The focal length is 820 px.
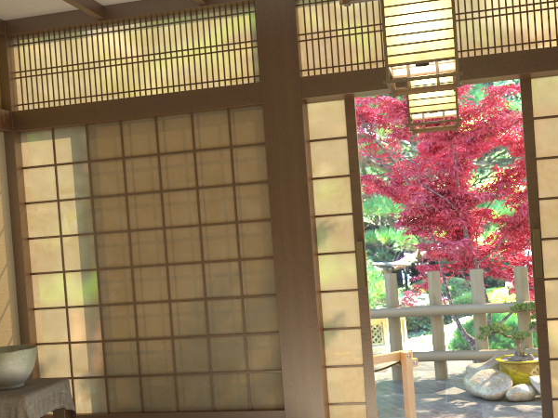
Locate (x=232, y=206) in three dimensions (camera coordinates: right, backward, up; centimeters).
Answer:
(-31, -547, 1)

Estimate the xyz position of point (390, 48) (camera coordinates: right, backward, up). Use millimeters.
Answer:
(341, -2574, 491)

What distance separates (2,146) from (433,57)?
395cm

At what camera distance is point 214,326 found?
5486 millimetres

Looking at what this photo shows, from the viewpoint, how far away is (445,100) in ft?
12.1

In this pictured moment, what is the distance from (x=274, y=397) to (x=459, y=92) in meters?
3.37

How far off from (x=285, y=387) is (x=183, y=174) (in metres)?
1.57

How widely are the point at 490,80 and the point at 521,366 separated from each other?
2842mm

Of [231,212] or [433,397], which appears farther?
[433,397]

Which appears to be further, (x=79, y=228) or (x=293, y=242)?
(x=79, y=228)

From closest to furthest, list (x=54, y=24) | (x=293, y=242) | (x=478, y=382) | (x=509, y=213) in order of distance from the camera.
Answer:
(x=293, y=242)
(x=54, y=24)
(x=478, y=382)
(x=509, y=213)

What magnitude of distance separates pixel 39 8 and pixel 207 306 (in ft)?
7.50

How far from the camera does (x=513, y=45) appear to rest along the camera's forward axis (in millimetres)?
5111

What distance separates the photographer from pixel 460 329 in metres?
8.66

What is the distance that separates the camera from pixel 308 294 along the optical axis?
5.26 metres

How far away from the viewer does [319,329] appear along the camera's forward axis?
5281 mm

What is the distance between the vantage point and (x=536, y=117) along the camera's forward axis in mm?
5178

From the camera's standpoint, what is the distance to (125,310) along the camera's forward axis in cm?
562

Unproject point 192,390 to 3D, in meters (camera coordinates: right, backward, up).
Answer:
(-0.59, -5.51, -1.23)

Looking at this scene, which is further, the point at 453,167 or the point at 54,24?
the point at 453,167

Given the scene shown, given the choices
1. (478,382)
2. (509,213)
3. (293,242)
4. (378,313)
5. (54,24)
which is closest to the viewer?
(293,242)

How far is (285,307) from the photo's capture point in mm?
5289

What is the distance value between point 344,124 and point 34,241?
7.59 feet
